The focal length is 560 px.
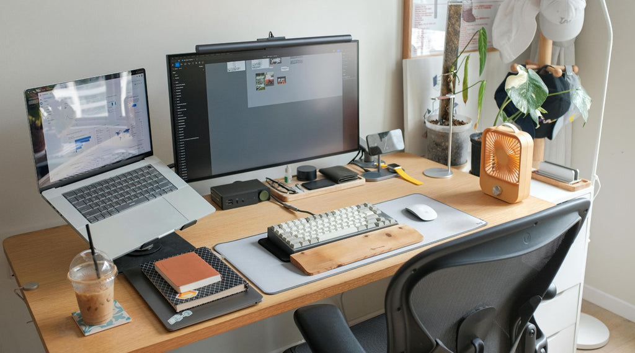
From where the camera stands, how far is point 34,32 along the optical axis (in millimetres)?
1468

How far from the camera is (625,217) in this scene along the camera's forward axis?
2387 millimetres

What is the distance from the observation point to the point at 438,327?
1.09m

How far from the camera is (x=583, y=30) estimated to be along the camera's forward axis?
2.33 m

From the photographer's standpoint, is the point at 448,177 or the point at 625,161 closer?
the point at 448,177

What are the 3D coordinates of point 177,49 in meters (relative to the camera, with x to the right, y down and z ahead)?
(-0.42, -0.38, 1.69)

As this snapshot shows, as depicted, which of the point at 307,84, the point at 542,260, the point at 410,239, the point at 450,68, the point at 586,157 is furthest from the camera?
the point at 586,157

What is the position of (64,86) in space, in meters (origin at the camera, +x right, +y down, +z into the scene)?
(-0.57, -0.20, 1.27)

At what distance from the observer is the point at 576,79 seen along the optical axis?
207 cm

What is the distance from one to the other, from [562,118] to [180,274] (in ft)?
5.08

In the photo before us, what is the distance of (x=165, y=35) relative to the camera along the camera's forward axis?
5.43 feet

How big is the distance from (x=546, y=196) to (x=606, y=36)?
0.87m

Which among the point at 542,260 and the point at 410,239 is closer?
the point at 542,260

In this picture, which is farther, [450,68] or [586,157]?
[586,157]

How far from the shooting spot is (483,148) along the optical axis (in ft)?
5.67

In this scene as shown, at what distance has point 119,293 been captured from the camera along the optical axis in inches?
47.8

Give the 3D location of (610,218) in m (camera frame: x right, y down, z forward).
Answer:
(1.28, 0.18, 2.44)

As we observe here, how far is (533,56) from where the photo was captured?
2.42 meters

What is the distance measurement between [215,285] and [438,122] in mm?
1234

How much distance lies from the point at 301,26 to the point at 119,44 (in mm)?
598

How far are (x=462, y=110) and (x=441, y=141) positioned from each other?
31 cm

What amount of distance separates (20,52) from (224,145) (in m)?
0.58

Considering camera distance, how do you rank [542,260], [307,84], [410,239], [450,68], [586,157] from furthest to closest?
[586,157] > [450,68] > [307,84] > [410,239] > [542,260]
